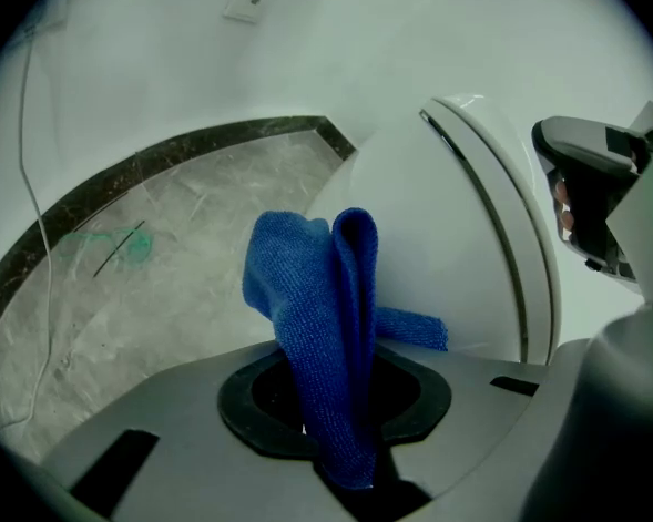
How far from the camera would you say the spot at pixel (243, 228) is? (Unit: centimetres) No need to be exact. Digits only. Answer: 41
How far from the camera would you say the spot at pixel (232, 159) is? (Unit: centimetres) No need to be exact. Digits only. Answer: 43
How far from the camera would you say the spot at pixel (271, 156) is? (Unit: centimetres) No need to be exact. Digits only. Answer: 52
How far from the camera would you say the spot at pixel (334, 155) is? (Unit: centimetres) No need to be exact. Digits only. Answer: 76
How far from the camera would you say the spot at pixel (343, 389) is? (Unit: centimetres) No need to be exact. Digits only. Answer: 7
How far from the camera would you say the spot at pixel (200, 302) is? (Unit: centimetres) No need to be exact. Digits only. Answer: 31
